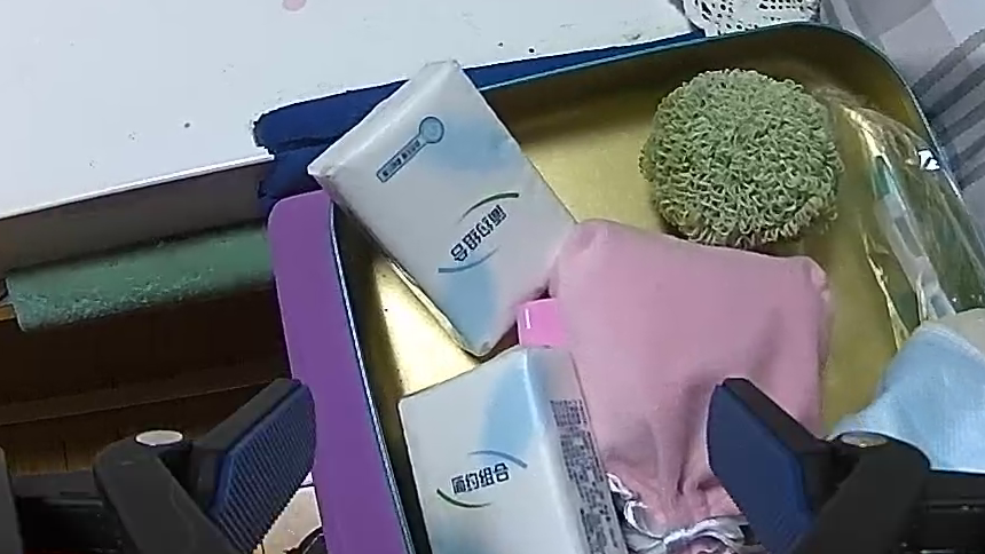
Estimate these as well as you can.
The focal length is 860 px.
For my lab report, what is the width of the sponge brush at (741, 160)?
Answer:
A grasp on the sponge brush at (741, 160) requires a jaw opening of about 6.2 centimetres.
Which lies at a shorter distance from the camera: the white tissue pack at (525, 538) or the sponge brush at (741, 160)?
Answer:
Between the white tissue pack at (525, 538) and the sponge brush at (741, 160), the lens is nearest to the white tissue pack.
